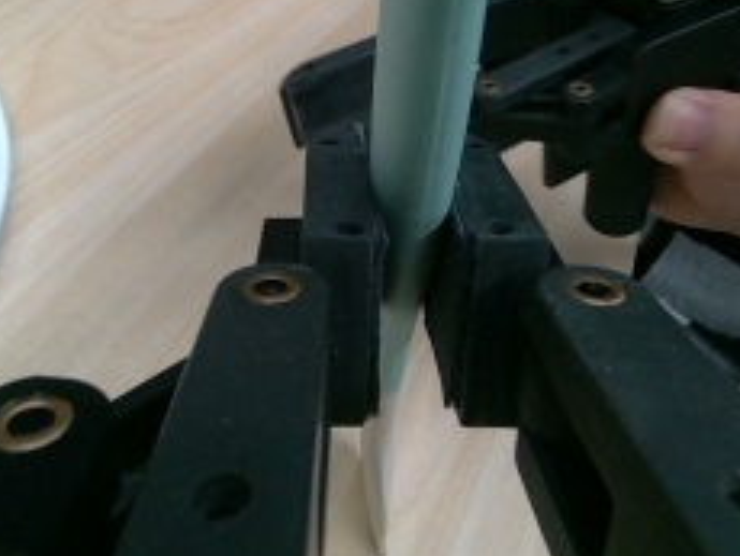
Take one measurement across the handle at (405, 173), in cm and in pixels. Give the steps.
Actual size ≈ 1.1 cm
Edges: (370, 170), (456, 179)
Size in the image = √((456 - 370)² + (179 - 170)²) = 86 px
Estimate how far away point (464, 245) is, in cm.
8.2
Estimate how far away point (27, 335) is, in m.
0.20
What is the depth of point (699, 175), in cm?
21.8
